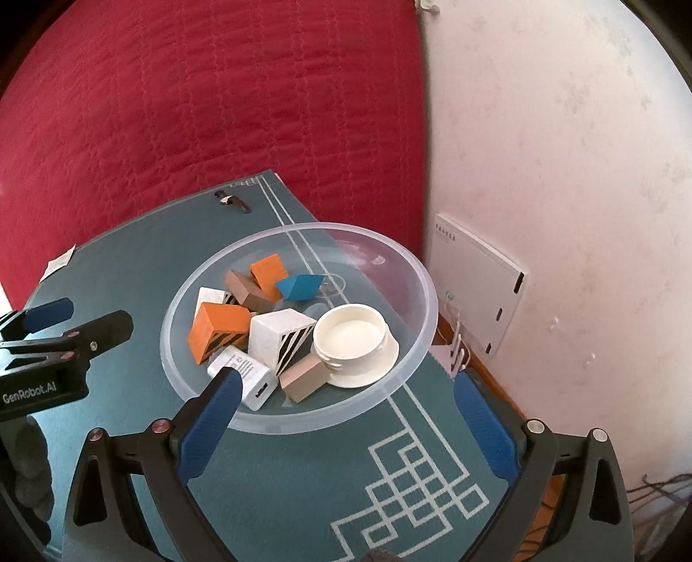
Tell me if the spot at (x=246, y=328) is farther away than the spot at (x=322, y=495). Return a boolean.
True

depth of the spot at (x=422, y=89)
63.2 cm

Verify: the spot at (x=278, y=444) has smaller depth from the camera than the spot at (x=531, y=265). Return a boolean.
True

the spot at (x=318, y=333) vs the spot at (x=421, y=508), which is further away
The spot at (x=318, y=333)

